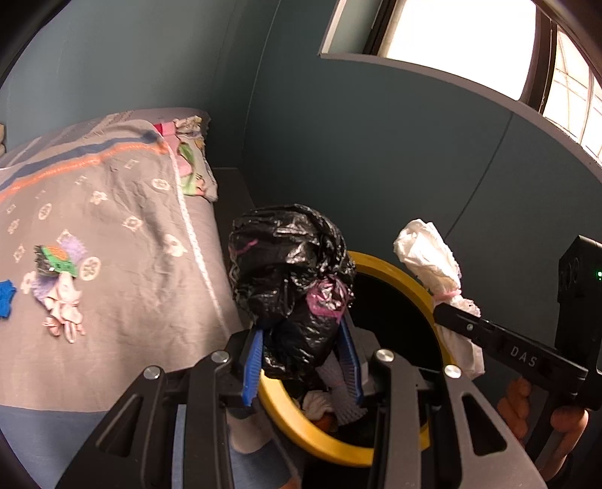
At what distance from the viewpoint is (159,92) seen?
980 millimetres

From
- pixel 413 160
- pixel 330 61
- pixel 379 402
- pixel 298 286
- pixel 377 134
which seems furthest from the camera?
pixel 330 61

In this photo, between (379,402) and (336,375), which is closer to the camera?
(379,402)

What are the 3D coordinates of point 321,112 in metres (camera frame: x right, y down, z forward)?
(0.068, -0.460, 0.637)

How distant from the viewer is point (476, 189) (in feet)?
0.936

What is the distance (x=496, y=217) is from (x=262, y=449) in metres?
0.439

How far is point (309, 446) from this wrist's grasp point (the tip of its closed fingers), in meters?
0.117

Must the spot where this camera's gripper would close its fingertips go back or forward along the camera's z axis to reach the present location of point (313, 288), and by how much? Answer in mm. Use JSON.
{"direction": "back", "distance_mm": 35}

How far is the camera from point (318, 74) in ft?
2.021

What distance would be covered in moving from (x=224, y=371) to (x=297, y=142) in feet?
2.848

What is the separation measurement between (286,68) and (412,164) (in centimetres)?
86.3

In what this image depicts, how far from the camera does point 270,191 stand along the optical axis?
1085 mm

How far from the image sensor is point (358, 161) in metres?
0.532

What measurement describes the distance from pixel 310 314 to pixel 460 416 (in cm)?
7.0

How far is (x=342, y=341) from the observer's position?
95mm

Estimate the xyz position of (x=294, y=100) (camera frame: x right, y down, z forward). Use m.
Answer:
(-0.025, -0.627, 0.786)

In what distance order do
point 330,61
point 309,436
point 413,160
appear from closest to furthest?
point 309,436
point 413,160
point 330,61

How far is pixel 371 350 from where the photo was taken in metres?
0.082

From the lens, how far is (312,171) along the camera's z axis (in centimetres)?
72.8

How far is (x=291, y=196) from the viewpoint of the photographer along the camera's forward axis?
889 millimetres

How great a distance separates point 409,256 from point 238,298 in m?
0.138

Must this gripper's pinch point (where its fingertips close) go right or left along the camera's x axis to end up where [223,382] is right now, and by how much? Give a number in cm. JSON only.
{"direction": "left", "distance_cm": 2.6}

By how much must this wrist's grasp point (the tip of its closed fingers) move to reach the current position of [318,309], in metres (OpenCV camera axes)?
(0.008, -0.012, -0.035)

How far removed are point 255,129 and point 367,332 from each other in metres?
1.434

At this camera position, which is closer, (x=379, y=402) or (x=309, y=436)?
(x=379, y=402)

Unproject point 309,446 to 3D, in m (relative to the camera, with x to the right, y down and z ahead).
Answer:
(0.007, 0.151, 0.136)

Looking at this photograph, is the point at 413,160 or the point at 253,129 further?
the point at 253,129
